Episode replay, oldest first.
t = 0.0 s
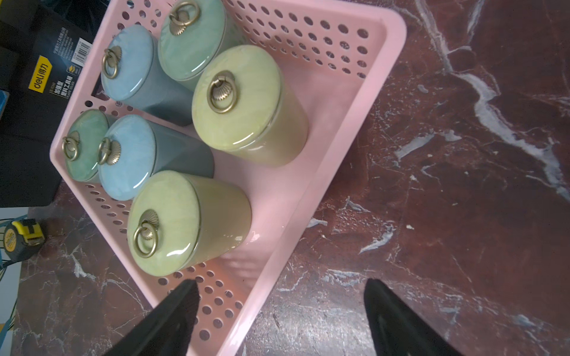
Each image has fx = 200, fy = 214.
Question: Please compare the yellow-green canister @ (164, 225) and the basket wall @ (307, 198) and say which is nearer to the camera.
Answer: Pretty sure it's the basket wall.

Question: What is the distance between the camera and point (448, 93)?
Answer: The depth is 17.4 cm.

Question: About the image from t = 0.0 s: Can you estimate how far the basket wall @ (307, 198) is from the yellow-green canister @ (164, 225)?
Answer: It comes to 11.3 cm.

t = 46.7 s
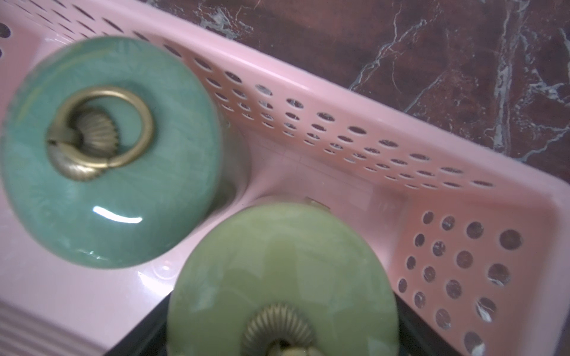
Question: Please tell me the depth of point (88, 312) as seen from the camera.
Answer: Looks like 15.3 cm.

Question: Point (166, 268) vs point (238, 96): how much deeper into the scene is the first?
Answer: The gap is 4.5 cm.

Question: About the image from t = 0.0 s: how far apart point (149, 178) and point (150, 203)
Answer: Roughly 2.7 cm.

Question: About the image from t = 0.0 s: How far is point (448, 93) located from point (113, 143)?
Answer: It comes to 31.0 cm.

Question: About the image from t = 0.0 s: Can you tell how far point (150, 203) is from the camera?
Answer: I'd say 16.7 cm.

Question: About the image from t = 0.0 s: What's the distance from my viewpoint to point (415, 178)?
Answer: It's 17.6 cm away.

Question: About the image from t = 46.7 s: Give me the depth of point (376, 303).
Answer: Maybe 6.6 cm.

